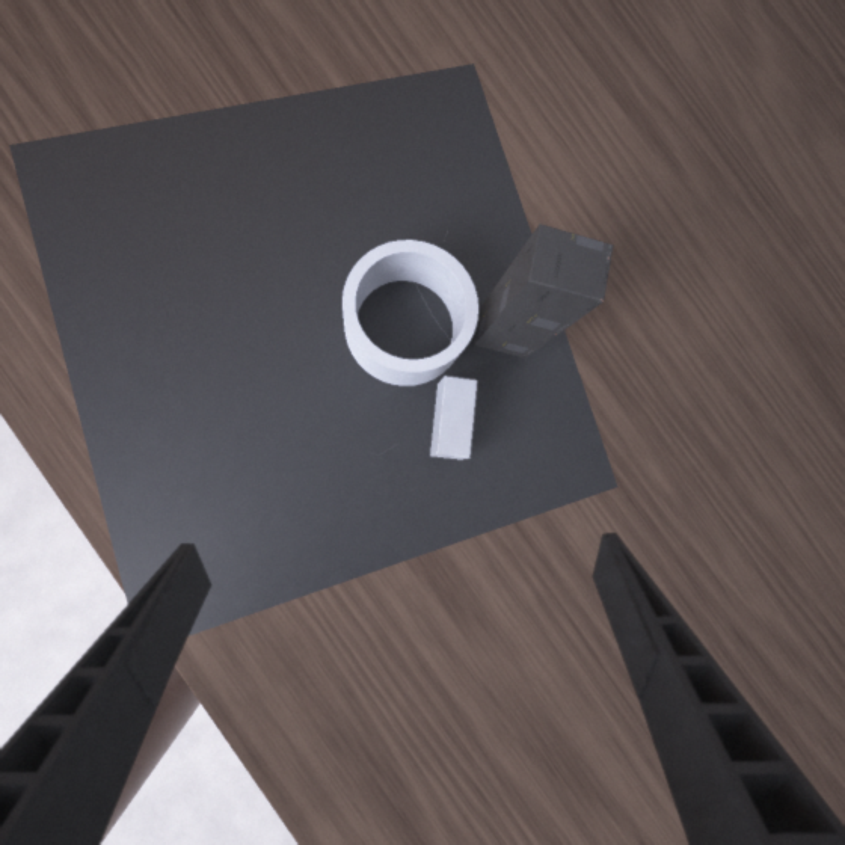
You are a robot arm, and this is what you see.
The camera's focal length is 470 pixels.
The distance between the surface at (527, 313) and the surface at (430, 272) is 9.2 cm.
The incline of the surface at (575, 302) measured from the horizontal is 89°.
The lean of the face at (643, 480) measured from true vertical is 90°.
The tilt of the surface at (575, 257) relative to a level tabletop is 0°.
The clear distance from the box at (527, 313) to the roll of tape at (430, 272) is 0.9 cm.
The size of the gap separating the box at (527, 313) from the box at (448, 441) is 3.5 cm.
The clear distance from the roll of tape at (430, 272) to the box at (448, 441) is 0.5 cm.
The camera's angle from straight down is 10°.
